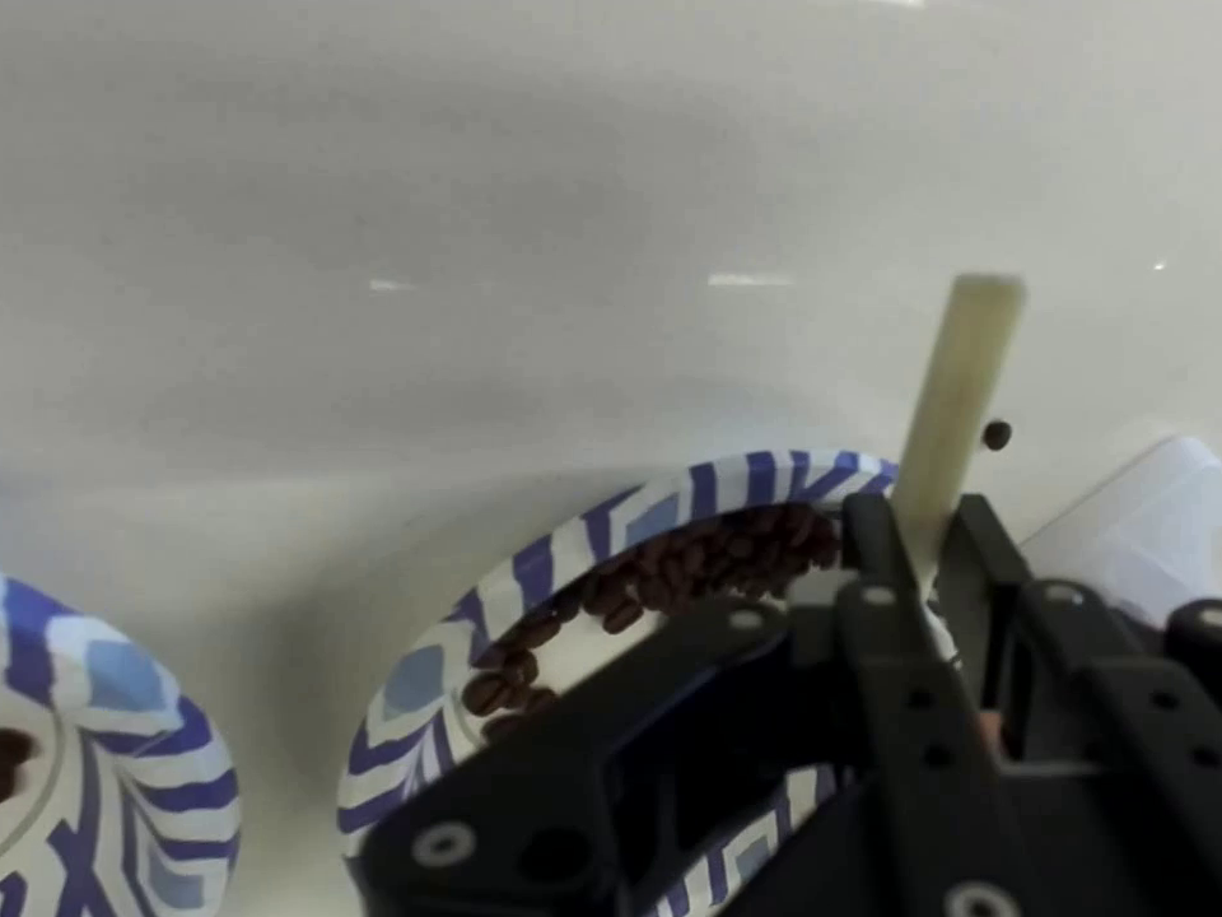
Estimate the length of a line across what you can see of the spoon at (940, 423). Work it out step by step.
Actual size ~ 1.1 cm
Opposite edges: (913, 415), (980, 436)
Size in the image = sqrt((980 - 913)**2 + (436 - 415)**2) = 70 px
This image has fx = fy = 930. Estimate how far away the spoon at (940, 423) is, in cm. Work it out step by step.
Distance = focal length * actual size / size in the image = 930 * 1.1 / 70 = 14.6 cm
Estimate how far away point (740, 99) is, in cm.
16.6
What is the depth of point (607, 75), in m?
0.153
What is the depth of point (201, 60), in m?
0.127
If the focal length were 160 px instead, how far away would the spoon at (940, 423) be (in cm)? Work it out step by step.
Distance = focal length * actual size / size in the image = 160 * 1.1 / 70 = 2.5 cm
